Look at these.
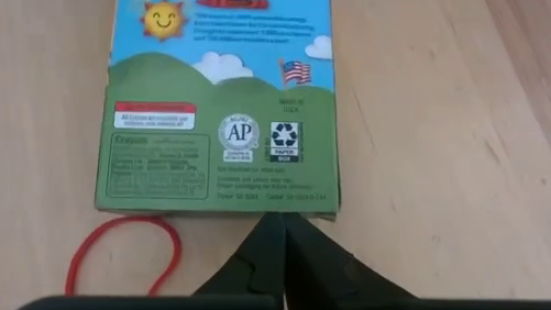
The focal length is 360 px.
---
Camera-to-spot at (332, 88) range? Approx. 0.115 meters.
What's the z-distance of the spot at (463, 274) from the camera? Approx. 0.133 meters.
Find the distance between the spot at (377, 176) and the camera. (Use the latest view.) Approx. 0.139 meters.
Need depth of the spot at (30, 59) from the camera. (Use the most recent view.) Approx. 0.137 meters.
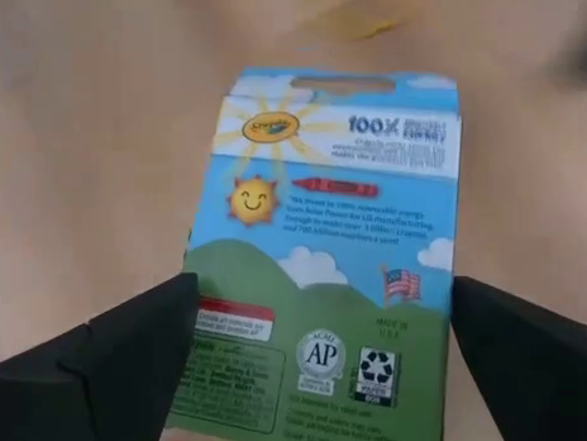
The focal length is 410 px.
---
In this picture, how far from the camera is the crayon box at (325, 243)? Approx. 0.106 meters.
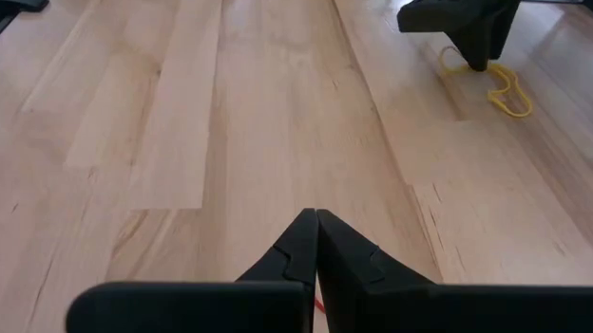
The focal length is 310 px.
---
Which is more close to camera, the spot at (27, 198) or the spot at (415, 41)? The spot at (27, 198).
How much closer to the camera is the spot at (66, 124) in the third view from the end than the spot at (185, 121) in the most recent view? 0.101 meters.
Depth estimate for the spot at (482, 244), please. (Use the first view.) Approx. 0.136 meters.
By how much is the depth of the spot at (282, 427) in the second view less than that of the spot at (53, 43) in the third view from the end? 0.046 meters.
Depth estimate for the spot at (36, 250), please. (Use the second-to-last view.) Approx. 0.149 meters.
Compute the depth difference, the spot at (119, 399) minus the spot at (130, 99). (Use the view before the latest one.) Approx. -0.095 meters.
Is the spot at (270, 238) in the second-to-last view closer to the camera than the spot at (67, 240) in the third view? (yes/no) Yes.
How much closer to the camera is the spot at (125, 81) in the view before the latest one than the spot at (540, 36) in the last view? 0.220 meters.
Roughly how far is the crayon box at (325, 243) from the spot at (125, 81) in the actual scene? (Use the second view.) Approx. 0.116 meters.
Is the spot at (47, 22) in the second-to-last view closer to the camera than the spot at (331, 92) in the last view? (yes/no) Yes.
